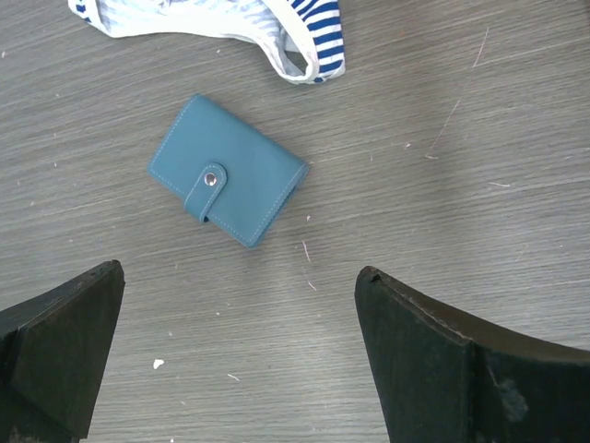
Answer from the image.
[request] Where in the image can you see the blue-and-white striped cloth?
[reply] (228, 18)
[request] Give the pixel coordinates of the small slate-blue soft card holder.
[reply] (228, 171)
